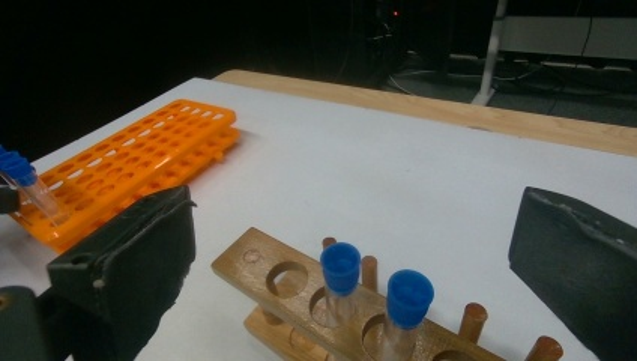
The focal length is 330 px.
The additional distance from the camera to the surface at [214, 236], beyond the surface at [511, 291], is 3.3 inches.
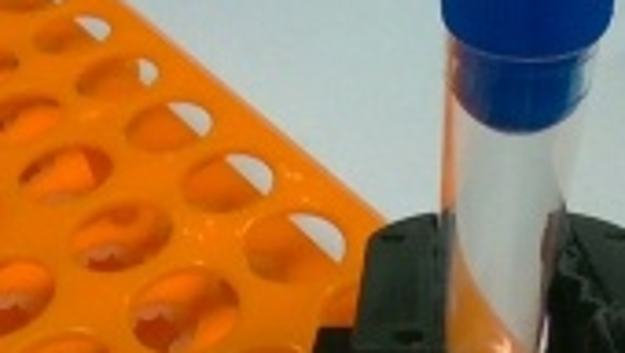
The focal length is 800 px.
The additional distance from the camera to the surface at [16, 123], beyond the surface at [218, 284], is 1.5 inches.
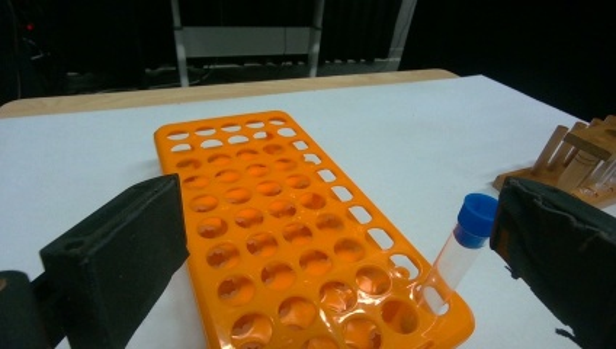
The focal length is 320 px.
The additional distance from the camera to the surface at [590, 130], beyond the surface at [159, 215], is 7.9 inches.
